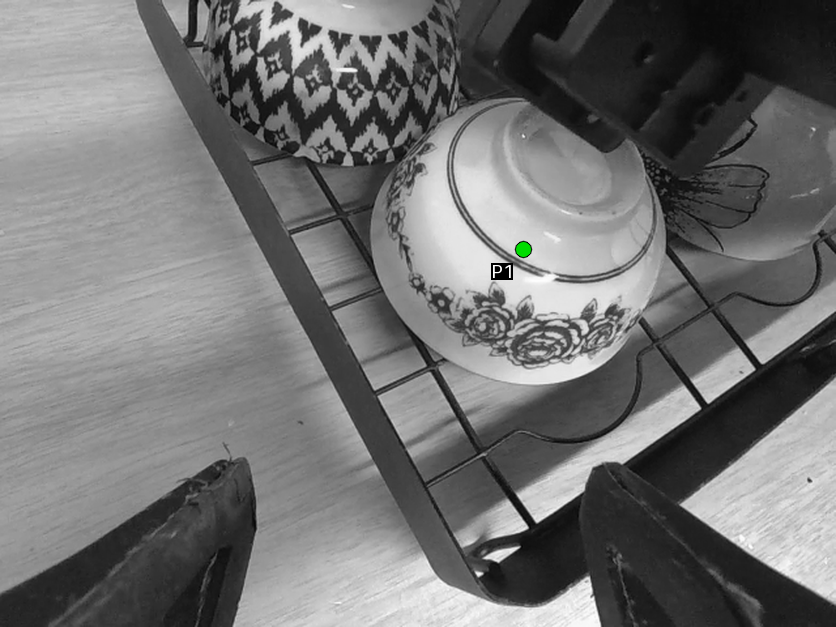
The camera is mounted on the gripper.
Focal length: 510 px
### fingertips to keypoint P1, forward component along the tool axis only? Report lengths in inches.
about 3 inches

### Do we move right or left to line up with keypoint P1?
right

